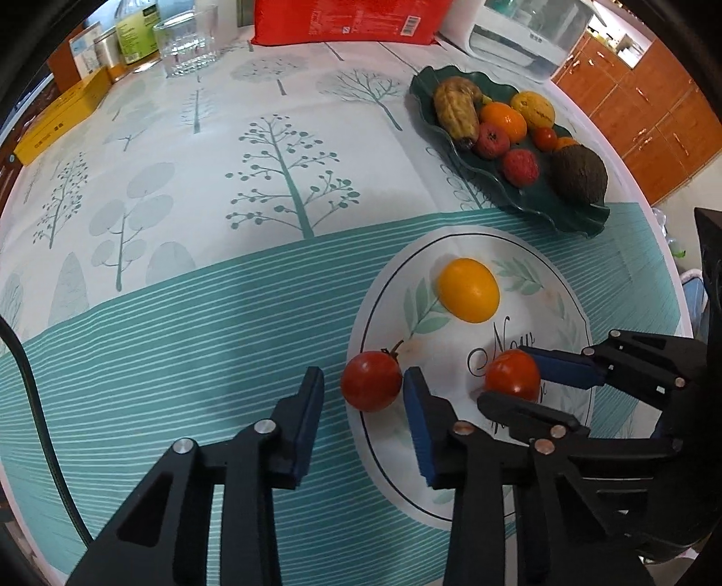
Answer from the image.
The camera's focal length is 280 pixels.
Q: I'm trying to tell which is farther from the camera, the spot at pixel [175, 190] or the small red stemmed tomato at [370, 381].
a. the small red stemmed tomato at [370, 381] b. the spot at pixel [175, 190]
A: b
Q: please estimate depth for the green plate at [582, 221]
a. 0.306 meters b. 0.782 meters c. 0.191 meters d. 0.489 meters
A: c
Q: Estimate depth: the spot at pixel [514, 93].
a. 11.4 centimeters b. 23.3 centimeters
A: b
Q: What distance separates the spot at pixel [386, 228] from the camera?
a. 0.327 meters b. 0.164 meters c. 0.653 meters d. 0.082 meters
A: b
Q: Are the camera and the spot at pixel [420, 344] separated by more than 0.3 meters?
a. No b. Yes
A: a
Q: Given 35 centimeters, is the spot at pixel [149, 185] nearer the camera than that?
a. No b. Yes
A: b
